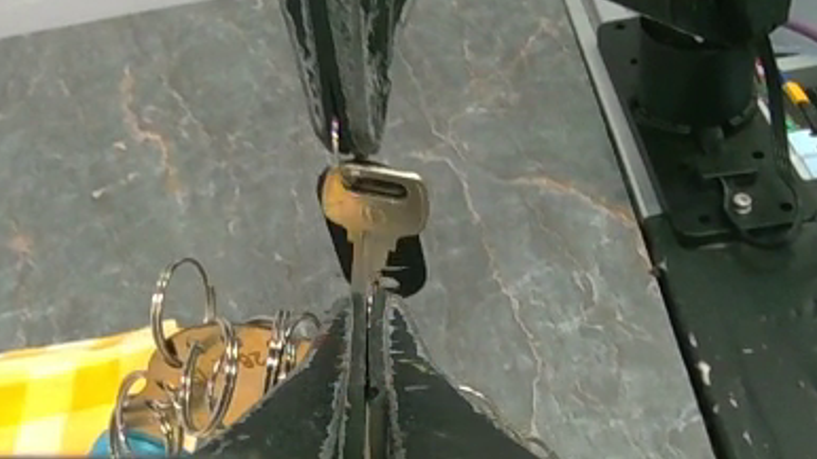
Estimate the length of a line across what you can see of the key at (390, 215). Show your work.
True size ≈ 1.9 cm
Opposite edges: (347, 232), (426, 202)
Size in pixels = sqrt((426 - 347)^2 + (232 - 202)^2) = 85 px
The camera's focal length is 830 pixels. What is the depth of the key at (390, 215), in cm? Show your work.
Distance = focal length * true size / size in pixels = 830 * 1.9 / 85 = 18.6 cm
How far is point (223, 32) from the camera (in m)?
0.66
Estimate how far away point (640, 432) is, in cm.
35.2
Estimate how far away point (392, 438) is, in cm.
8.6
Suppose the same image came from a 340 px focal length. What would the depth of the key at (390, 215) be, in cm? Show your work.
Distance = focal length * true size / size in pixels = 340 * 1.9 / 85 = 7.6 cm
